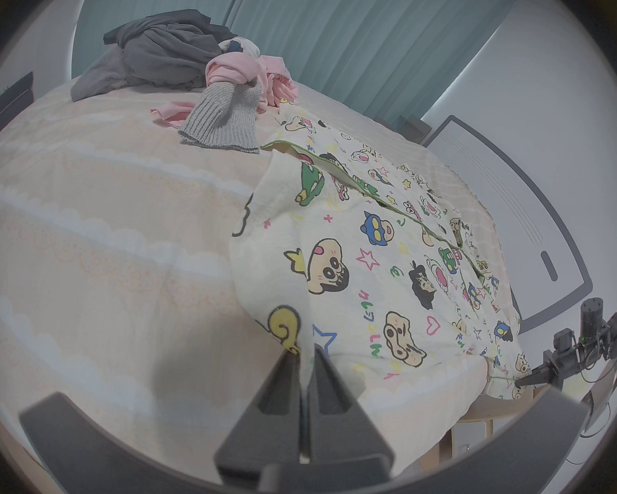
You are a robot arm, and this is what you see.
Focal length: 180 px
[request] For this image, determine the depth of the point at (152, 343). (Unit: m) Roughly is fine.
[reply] 0.06 m
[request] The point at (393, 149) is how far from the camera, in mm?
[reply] 670 mm
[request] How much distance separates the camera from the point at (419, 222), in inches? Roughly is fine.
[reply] 10 in
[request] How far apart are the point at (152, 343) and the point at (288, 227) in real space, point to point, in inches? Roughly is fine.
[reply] 4 in
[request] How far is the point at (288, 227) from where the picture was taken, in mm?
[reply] 114 mm
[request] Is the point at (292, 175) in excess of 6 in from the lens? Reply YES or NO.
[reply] NO
